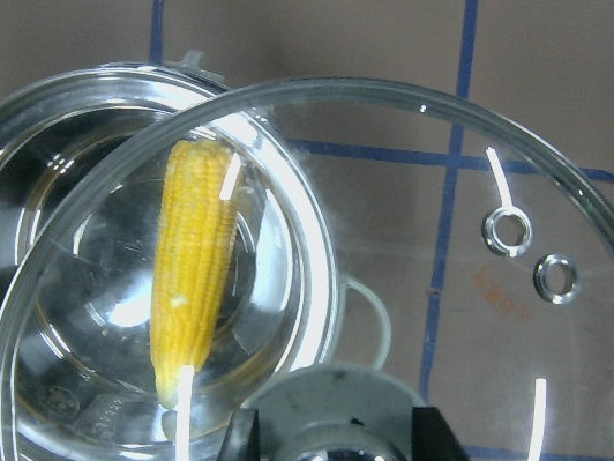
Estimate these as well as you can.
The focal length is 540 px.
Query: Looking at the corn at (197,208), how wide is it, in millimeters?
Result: 45
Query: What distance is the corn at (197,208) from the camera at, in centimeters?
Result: 33.2
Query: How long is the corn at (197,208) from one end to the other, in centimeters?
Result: 14.4
